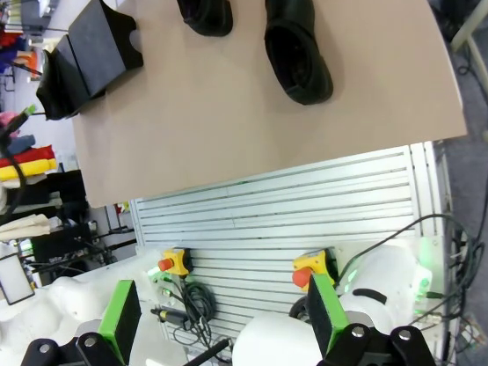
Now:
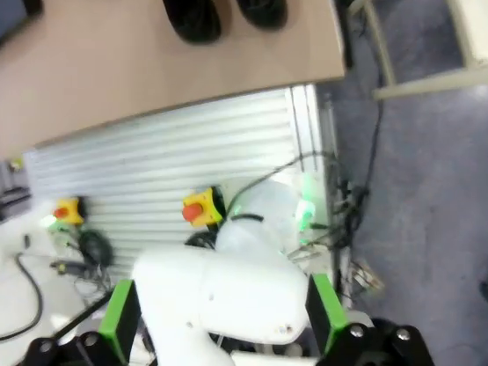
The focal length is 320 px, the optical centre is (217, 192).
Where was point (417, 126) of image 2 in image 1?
out of view
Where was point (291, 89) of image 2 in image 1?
[410, 146]
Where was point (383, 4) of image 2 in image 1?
[482, 35]
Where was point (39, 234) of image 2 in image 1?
[141, 281]
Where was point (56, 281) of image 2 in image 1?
[155, 328]
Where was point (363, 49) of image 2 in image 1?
[471, 87]
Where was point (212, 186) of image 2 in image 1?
[325, 249]
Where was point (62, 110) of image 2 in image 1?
[168, 165]
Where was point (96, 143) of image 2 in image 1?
[204, 198]
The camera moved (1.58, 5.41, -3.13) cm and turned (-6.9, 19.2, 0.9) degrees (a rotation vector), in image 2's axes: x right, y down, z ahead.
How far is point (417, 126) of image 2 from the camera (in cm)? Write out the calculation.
Match in image 1: out of view, so can't triangulate
Depth by eye ~ 115.0 cm
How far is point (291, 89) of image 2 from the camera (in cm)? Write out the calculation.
Match in image 1: (410, 146)
Lens distortion: too large to triangulate
Depth by eye ~ 63.9 cm
